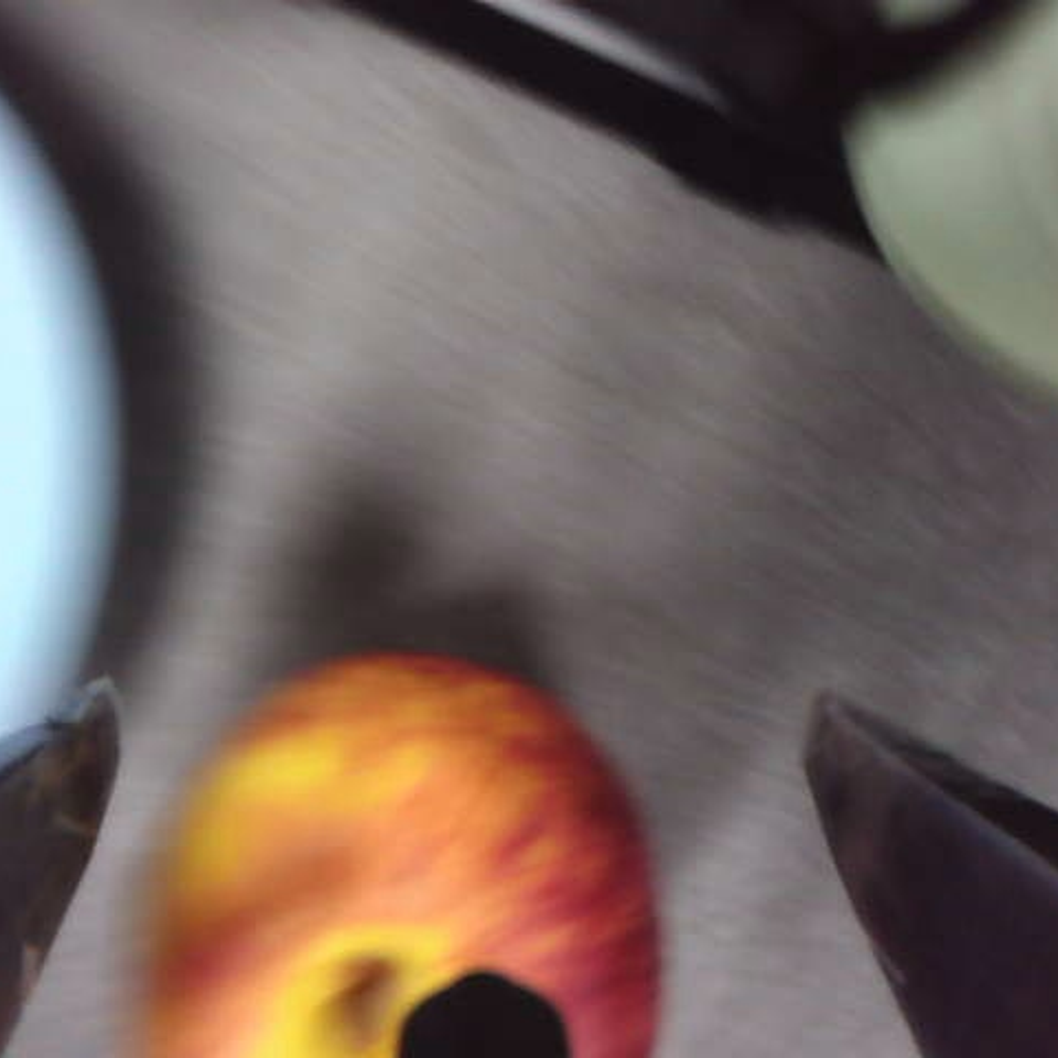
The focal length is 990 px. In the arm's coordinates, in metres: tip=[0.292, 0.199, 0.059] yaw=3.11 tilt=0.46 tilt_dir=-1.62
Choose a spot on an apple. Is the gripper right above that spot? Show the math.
Apple: pixel (408, 825)
Where the gripper would land: (466, 718)
Offset right in the image ≈ -0.007 m
Offset up in the image ≈ -0.010 m
Image right, in the arm's axes = (cos(yaw), sin(yaw)) = (cos(3.11), sin(3.11)) = (-1.000, 0.032)
Image up, in the arm's axes = (-sin(yaw), cos(yaw)) = (-0.032, -1.000)
Move = offset right × image right + offset up × image up = -0.007 × (-1.000, 0.032) + (-0.010) × (-0.032, -1.000) = (0.007, 0.010) m
Goal = tip + move = (0.292, 0.199) + (0.007, 0.010) = (0.299, 0.209) m
Length of the move = √(0.007² + 0.010²) = 0.012 m
Lined up (within 0.02 m)? 0.012 < 0.02, so yes
